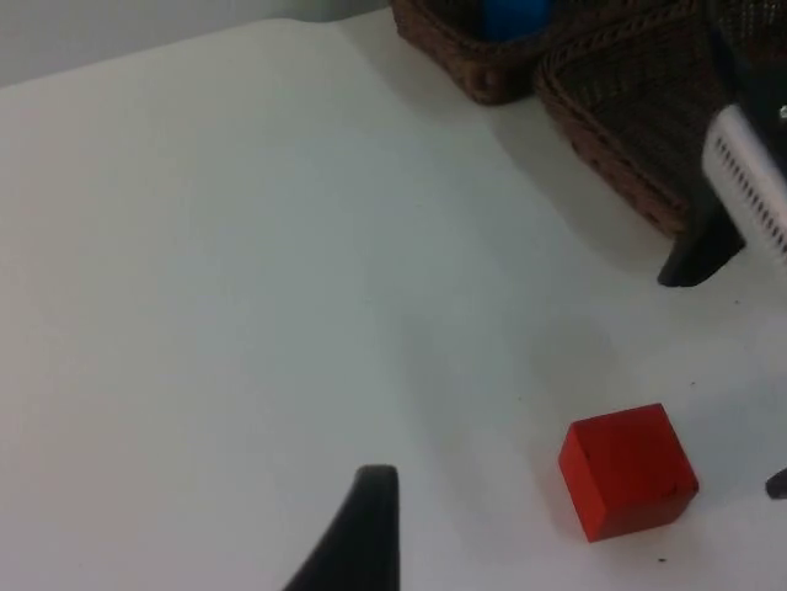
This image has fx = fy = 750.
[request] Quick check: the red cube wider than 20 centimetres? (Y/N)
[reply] N
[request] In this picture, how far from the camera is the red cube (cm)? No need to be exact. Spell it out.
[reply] thirty-eight centimetres
